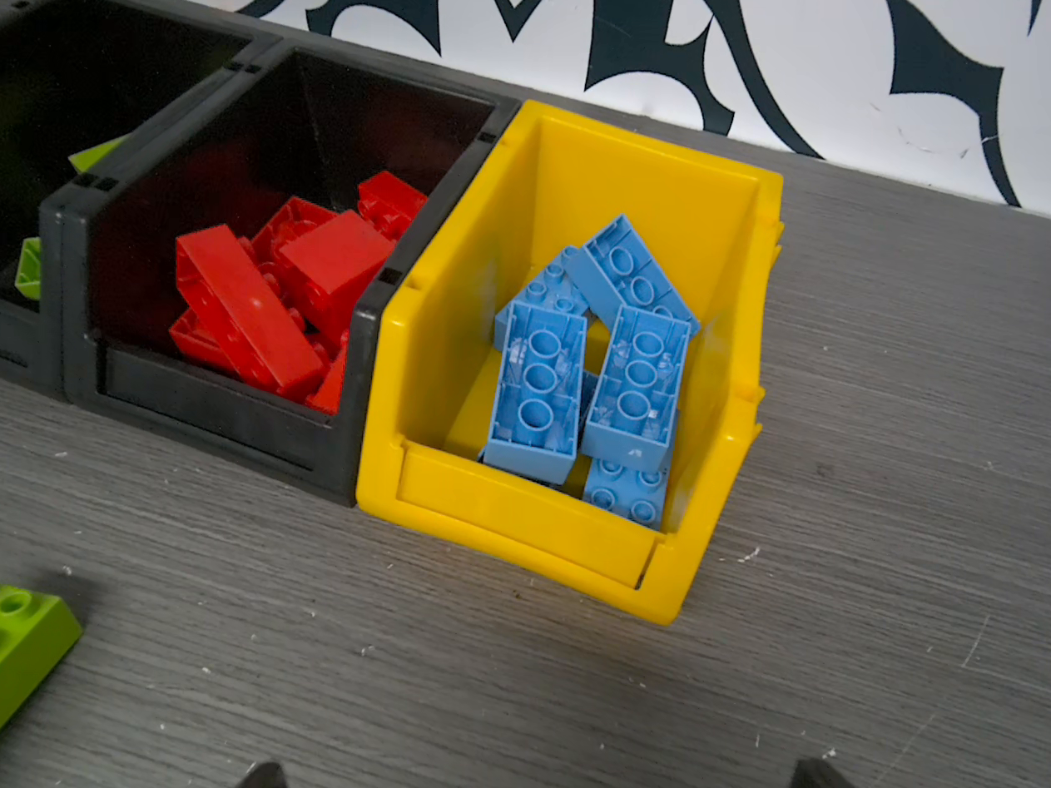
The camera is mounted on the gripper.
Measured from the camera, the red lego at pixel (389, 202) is 28.5 cm away.
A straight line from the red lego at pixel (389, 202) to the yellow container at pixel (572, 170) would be 9.5 cm long.
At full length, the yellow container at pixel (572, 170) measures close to 18.3 cm.
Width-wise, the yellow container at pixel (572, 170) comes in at 12.2 cm.
